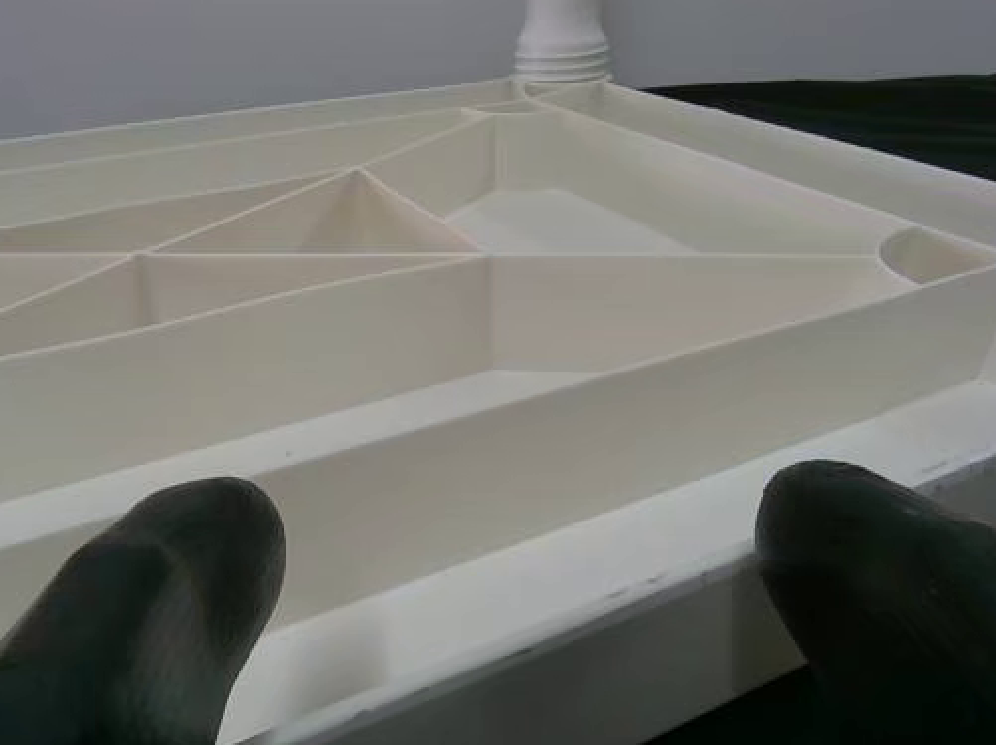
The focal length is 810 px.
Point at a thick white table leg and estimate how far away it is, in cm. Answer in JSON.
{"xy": [561, 46], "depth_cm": 44.9}
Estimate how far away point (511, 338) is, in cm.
20.2
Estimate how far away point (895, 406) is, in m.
0.174
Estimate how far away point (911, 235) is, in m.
0.204
